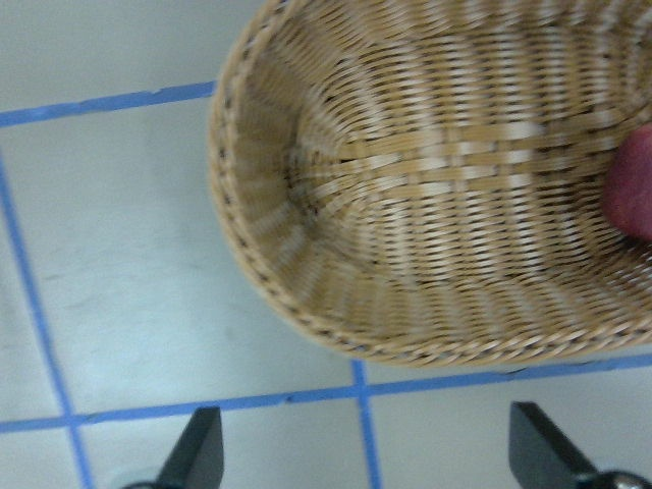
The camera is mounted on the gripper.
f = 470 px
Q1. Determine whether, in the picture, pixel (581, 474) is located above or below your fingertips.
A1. Pixel (581, 474) appears below the fingertips in the picture.

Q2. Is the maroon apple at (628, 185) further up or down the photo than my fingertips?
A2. In the photo, the maroon apple at (628, 185) appears further up.

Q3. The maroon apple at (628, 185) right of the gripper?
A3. yes

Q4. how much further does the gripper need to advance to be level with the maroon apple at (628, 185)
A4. Looking down the gripper's axis, the fingertips are behind the maroon apple at (628, 185) by 13.1 centimetres.

